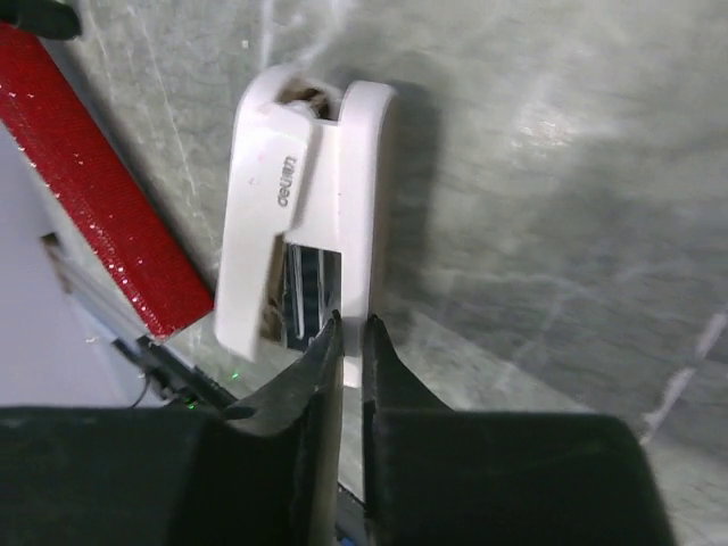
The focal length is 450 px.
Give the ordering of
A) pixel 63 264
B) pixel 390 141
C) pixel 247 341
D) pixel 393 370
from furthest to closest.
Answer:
pixel 63 264 → pixel 247 341 → pixel 390 141 → pixel 393 370

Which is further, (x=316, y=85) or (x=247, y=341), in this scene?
(x=247, y=341)

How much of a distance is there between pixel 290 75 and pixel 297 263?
0.178 feet

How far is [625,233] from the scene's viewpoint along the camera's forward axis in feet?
0.338

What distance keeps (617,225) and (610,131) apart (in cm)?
2.2

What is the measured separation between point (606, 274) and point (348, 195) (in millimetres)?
67

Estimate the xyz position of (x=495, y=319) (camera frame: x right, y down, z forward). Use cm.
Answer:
(3.8, 1.5, 13.9)

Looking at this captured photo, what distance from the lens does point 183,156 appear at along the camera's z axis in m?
0.215

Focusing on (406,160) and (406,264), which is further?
(406,264)

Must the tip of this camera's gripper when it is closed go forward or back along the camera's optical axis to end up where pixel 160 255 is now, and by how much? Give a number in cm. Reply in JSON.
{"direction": "forward", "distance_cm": 9.7}

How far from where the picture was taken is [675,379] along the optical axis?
4.37 inches

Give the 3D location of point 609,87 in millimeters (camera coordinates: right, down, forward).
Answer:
(49, -38, 92)

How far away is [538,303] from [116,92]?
0.756 feet

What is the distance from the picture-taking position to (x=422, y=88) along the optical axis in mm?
119

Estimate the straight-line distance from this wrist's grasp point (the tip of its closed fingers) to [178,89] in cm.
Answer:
13.2

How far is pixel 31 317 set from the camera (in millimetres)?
505

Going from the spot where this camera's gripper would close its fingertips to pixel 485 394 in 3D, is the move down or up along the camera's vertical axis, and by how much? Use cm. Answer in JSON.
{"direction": "down", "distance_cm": 2.5}

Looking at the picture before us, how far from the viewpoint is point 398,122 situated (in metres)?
0.126

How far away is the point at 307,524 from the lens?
6.3cm

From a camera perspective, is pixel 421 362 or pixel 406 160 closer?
pixel 406 160

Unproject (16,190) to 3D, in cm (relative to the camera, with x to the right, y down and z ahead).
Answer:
(-35.4, -8.0, 44.1)

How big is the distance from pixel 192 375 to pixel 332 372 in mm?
307

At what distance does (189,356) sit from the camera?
35.9cm

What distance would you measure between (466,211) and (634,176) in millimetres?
43

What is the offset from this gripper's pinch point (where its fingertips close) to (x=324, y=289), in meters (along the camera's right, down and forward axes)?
(-0.010, -0.012, -0.005)

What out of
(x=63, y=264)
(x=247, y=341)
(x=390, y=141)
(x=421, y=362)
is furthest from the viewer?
(x=63, y=264)

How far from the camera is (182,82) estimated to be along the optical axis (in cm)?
18.8
